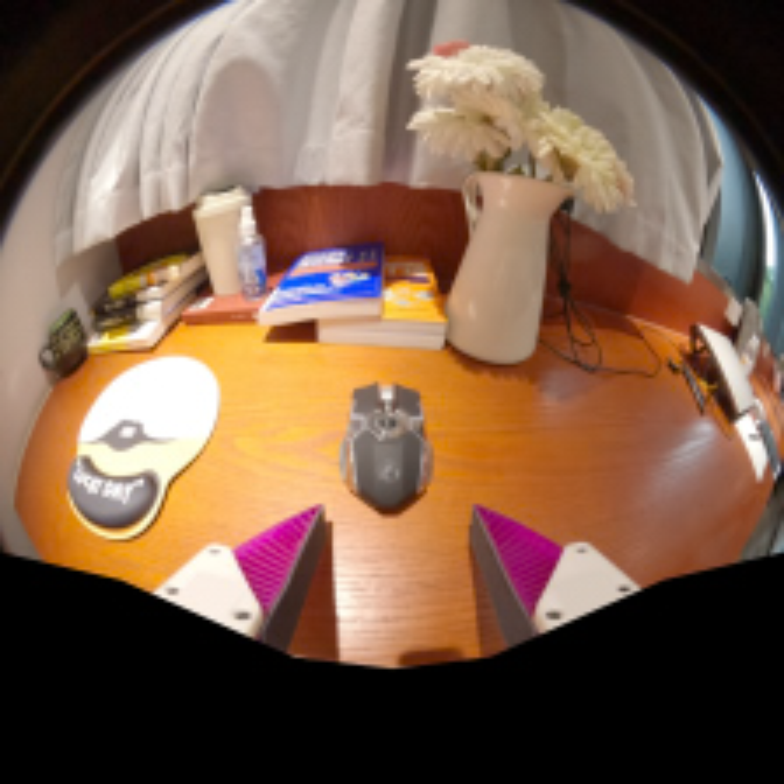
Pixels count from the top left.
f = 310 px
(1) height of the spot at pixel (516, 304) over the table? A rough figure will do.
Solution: 8 cm
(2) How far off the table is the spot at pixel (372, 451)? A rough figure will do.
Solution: 3 cm
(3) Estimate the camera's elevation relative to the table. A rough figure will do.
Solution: 21 cm
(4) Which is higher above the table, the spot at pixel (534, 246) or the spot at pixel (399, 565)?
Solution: the spot at pixel (534, 246)
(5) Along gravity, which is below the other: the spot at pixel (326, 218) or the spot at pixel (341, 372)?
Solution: the spot at pixel (341, 372)
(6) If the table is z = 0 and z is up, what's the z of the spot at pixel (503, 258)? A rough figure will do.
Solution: 12 cm
